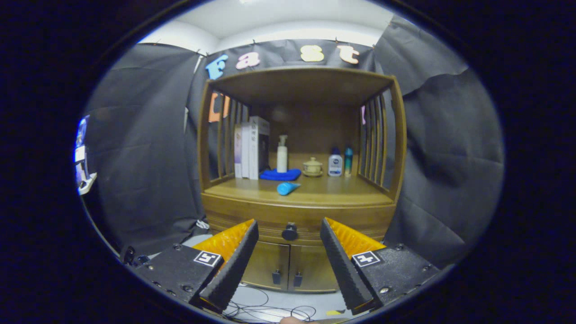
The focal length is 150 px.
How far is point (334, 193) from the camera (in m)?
0.388
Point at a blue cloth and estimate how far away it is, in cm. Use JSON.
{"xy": [268, 174], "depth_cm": 54.2}
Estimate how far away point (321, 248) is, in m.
0.313
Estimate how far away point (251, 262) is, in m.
0.348
